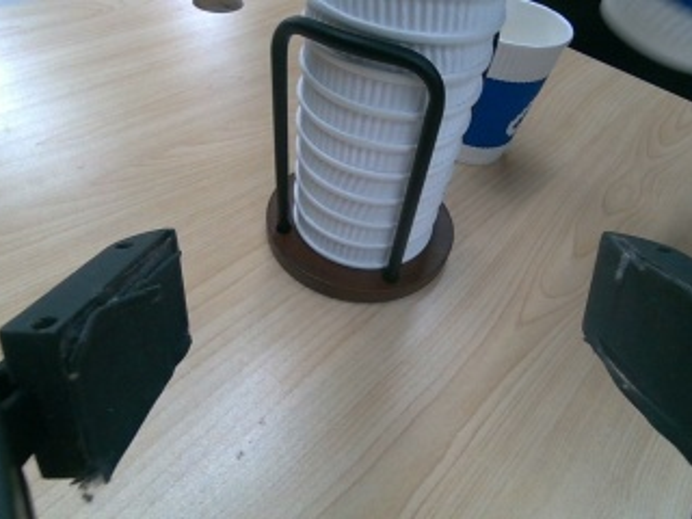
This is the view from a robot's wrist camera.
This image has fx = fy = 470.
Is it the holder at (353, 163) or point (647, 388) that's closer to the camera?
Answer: point (647, 388)
